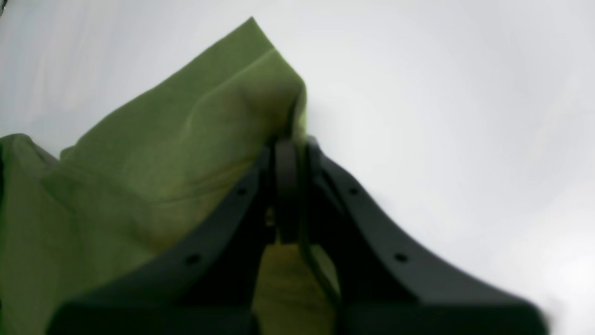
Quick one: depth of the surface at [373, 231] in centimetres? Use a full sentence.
The camera depth at the surface at [373, 231] is 6 centimeters.
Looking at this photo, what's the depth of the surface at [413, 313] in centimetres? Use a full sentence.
The photo places the surface at [413, 313] at a depth of 4 centimeters.
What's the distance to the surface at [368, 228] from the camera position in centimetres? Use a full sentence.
The surface at [368, 228] has a depth from the camera of 7 centimeters.
